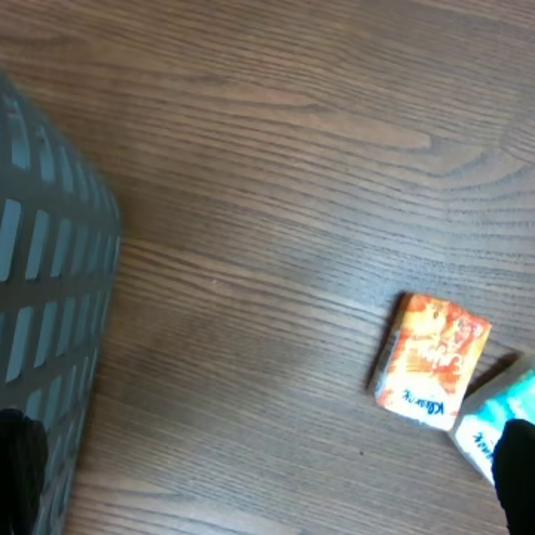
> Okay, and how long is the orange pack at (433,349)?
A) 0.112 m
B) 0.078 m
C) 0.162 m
B
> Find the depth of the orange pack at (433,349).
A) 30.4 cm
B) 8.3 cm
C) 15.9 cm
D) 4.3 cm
A
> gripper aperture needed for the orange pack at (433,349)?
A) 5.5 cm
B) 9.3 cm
A
